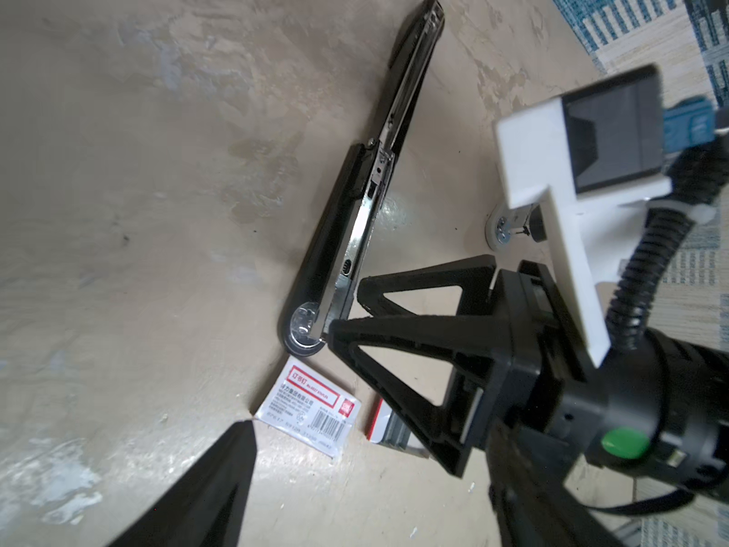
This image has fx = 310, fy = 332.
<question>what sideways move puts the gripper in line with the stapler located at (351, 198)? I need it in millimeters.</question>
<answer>Left by 10mm</answer>
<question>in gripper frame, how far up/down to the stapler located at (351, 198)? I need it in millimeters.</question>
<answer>Up by 27mm</answer>
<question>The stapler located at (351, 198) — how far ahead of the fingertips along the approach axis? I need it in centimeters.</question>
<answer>16.0cm</answer>
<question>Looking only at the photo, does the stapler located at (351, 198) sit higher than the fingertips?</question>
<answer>Yes</answer>
